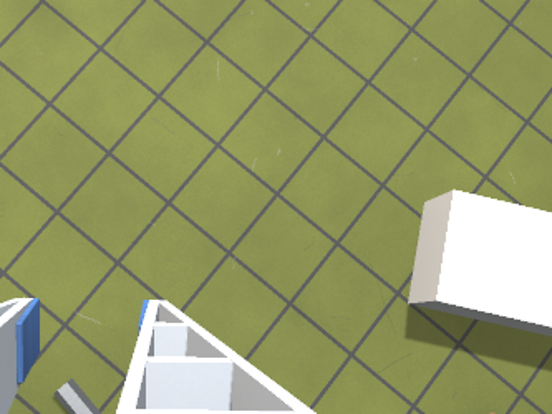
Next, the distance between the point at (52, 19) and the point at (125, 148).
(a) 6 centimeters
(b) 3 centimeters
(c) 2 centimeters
a

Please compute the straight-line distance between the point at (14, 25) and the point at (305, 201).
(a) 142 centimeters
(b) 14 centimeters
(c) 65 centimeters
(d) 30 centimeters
b

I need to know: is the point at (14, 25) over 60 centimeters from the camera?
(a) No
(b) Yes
a

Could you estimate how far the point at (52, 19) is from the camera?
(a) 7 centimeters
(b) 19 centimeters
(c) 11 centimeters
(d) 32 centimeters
d

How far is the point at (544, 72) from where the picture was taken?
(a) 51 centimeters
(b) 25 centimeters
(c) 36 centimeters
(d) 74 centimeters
c

